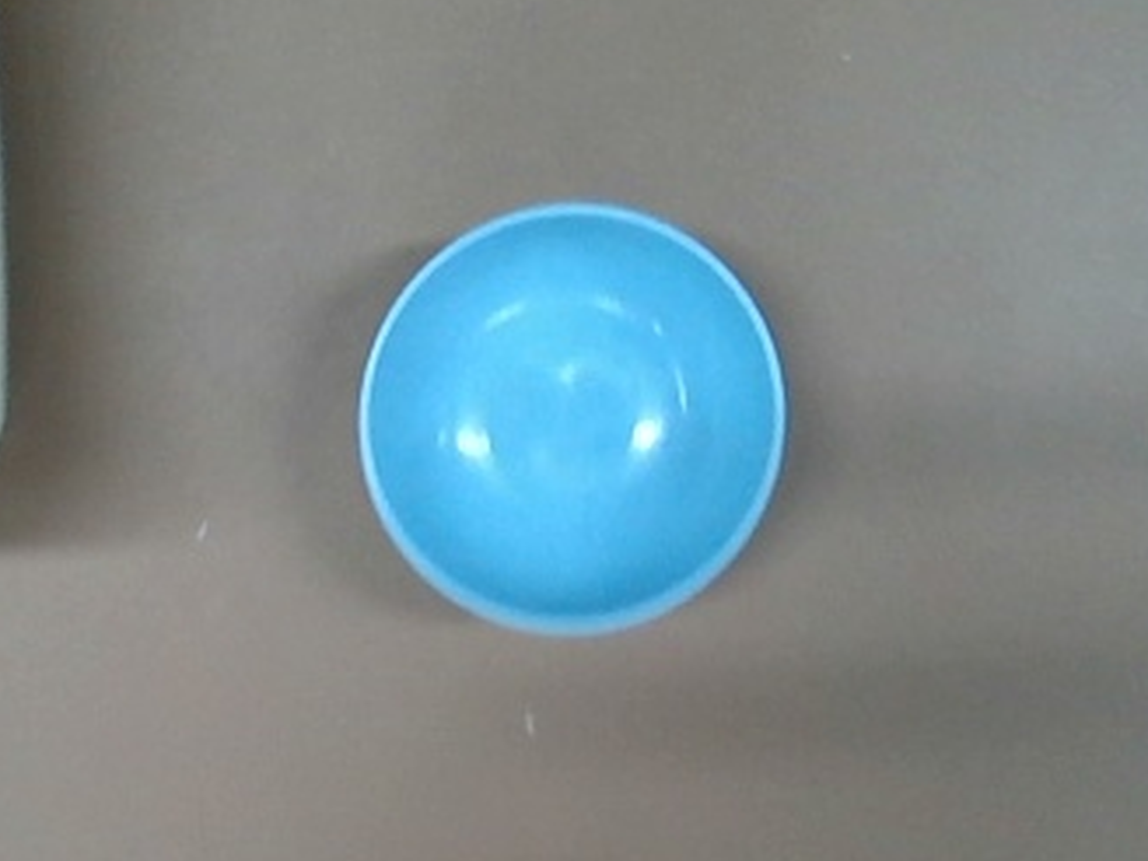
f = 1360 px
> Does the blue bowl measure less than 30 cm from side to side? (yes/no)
yes
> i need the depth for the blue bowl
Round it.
47 cm
